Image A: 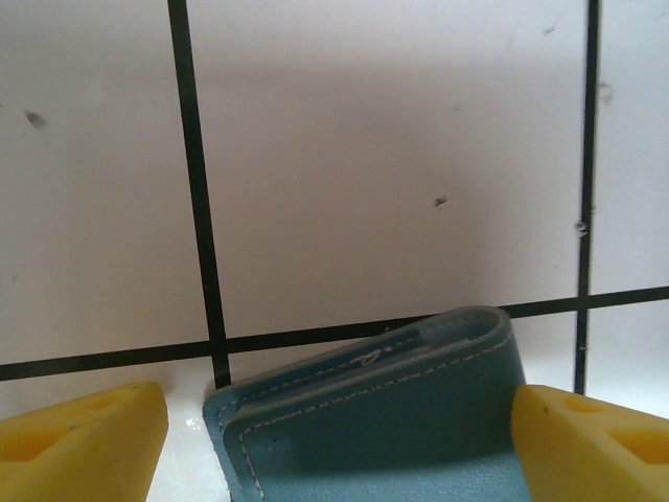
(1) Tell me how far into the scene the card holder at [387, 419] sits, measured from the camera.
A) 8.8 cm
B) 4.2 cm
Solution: A
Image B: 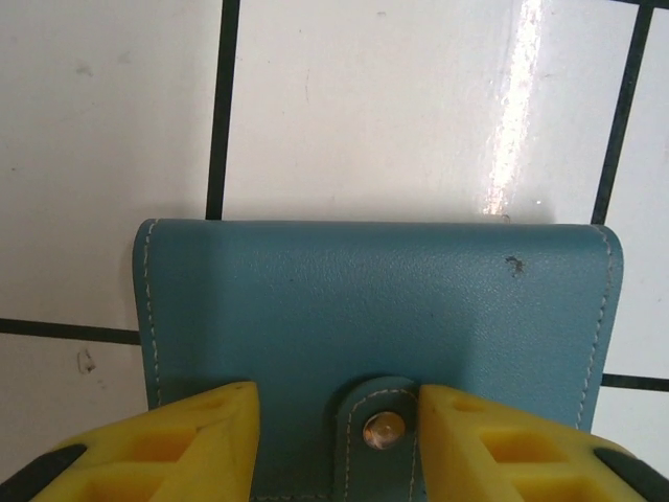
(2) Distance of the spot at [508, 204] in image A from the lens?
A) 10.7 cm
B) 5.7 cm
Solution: A
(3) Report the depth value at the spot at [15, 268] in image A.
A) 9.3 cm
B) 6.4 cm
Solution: A
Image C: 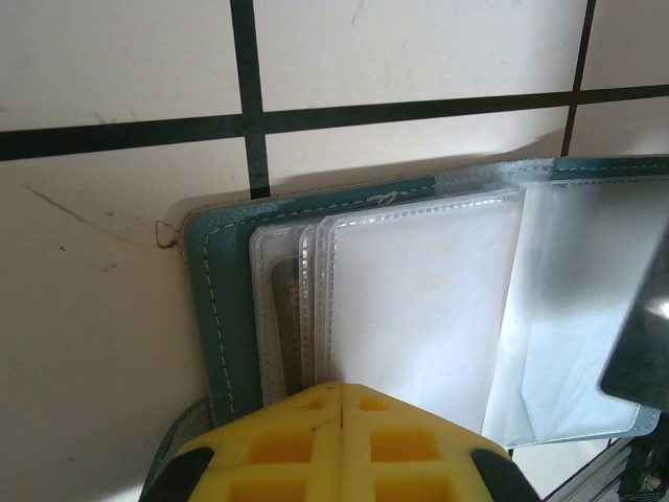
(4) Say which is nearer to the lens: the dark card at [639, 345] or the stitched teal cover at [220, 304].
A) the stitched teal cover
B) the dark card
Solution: A
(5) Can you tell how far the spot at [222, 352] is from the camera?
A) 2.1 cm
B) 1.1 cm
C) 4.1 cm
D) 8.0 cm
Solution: D
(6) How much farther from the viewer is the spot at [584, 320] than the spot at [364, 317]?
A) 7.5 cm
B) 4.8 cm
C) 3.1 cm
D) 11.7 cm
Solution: B
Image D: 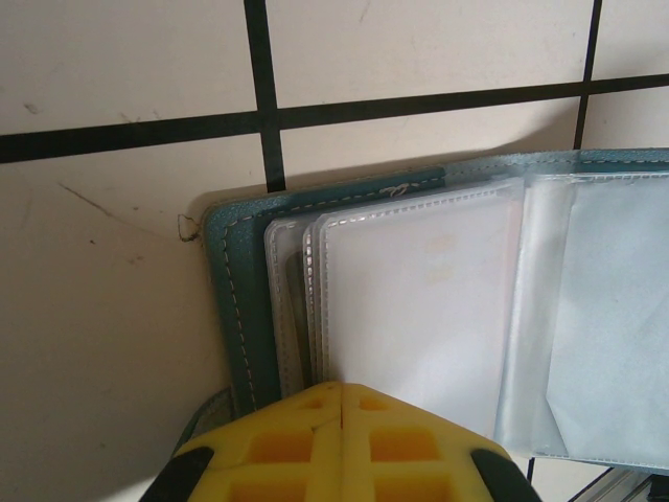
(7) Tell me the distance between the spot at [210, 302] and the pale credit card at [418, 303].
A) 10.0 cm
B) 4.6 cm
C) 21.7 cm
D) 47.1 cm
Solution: B
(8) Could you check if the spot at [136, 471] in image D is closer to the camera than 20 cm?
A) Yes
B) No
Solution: A
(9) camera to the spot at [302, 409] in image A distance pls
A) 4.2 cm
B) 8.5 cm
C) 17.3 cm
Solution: B
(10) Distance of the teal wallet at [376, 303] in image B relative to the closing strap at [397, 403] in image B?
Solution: 2.4 cm
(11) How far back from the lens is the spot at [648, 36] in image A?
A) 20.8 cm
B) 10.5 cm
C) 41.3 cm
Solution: B
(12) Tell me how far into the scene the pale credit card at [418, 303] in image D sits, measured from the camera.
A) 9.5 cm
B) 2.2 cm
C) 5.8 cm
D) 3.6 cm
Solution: A
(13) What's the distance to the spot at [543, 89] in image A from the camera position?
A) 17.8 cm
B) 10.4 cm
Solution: B
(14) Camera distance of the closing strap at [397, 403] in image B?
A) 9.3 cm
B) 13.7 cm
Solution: A
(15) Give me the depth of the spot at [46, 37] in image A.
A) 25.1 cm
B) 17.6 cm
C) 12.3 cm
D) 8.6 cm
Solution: D
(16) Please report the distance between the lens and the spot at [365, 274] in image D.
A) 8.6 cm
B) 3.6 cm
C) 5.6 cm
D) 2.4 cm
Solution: A
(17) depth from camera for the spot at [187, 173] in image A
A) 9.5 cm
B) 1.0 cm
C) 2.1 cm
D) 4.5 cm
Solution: A
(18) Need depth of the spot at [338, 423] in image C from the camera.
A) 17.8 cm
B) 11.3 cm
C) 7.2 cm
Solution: C
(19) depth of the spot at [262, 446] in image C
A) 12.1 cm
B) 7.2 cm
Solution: B
